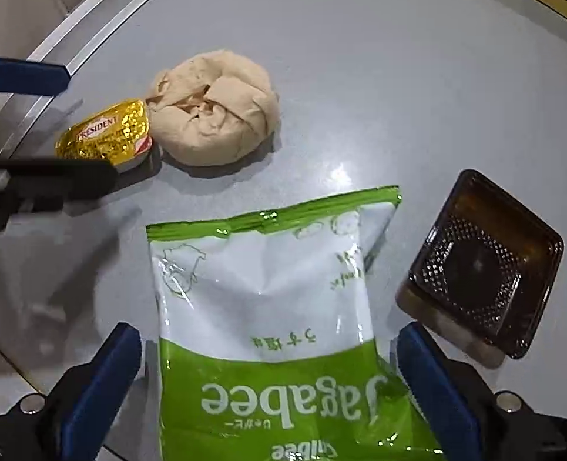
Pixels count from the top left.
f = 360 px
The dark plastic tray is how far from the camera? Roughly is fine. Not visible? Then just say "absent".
~0.13 metres
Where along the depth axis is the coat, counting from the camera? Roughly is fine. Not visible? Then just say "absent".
absent
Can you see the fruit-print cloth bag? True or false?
false
